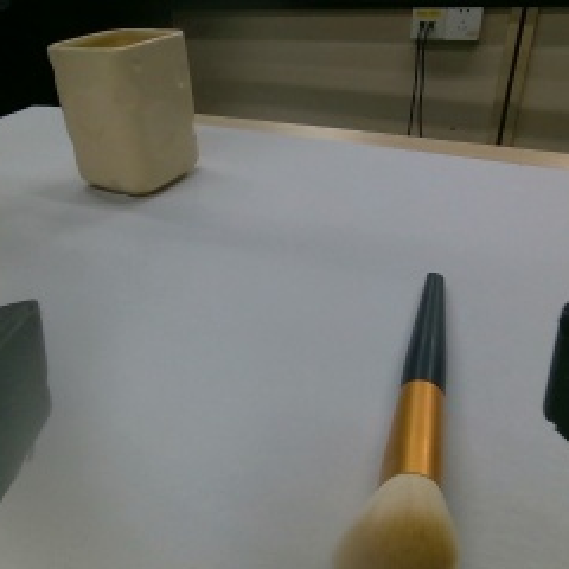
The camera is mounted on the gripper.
true distance the cup near (x=122, y=67) to the gold ferrule near (x=418, y=423) (centimetres) = 29
the cup width across (centimetres) = 10
closest to lens, the cup or the gold ferrule = gold ferrule
